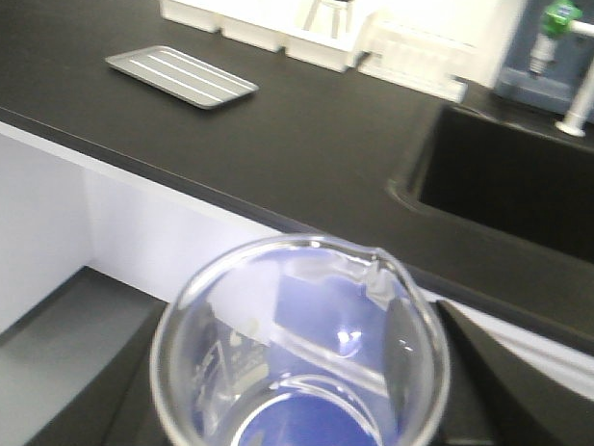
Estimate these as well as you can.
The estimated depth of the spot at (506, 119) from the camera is 0.969 metres.
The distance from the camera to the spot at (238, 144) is 0.712 metres.
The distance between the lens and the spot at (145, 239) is 1.309 metres.
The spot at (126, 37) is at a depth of 0.985 metres.
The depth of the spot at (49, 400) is 1.163 metres.
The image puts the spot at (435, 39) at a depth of 1.007 metres.
